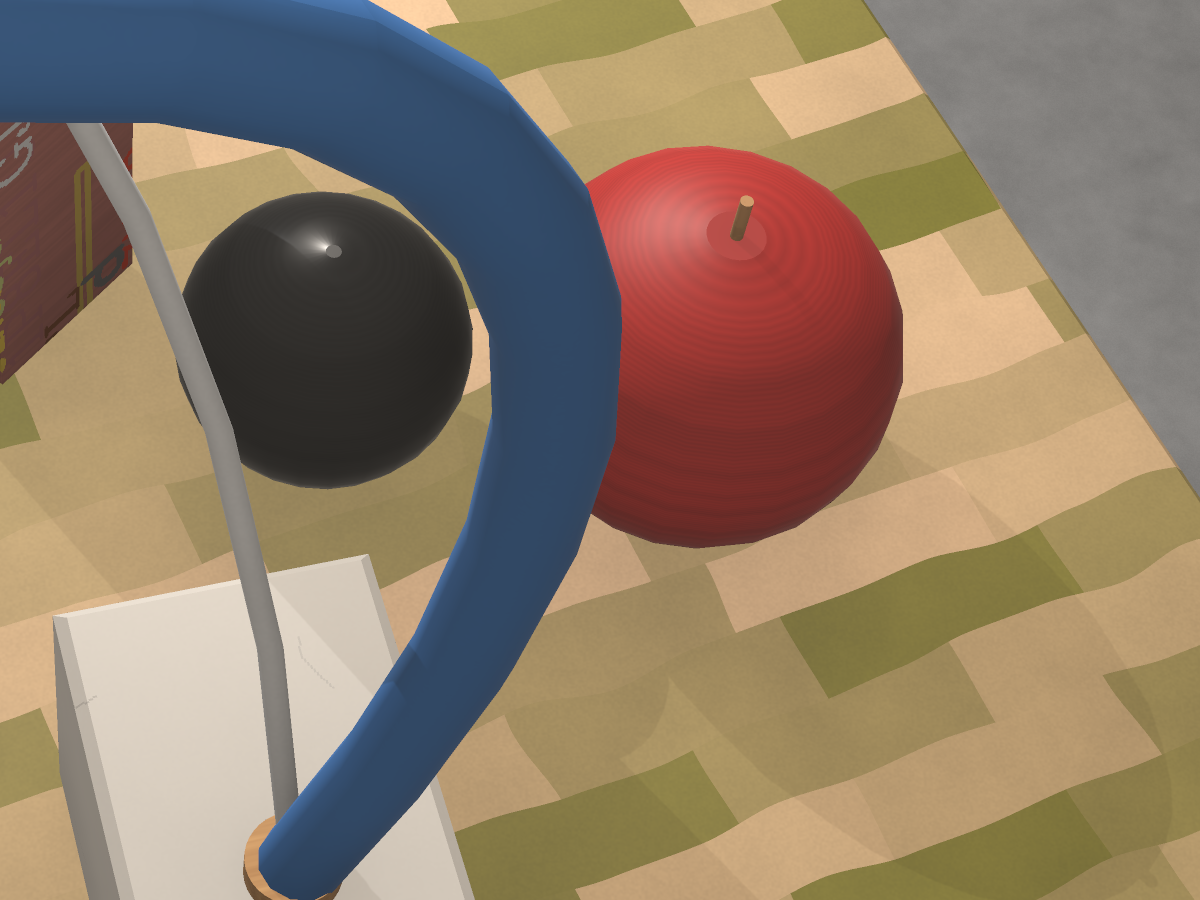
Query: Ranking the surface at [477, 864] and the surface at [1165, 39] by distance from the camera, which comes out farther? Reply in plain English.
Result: Of the surface at [477, 864] and the surface at [1165, 39], the more remote from the camera is the surface at [1165, 39].
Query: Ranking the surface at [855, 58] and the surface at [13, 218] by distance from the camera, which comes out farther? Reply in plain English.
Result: Of the surface at [855, 58] and the surface at [13, 218], the more remote from the camera is the surface at [855, 58].
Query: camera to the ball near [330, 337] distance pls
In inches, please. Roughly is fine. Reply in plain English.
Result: The distance from the camera to the ball near [330, 337] is 19 inches.
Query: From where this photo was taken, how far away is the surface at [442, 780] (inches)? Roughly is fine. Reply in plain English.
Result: Measured from the camera, the surface at [442, 780] is 20 inches away.
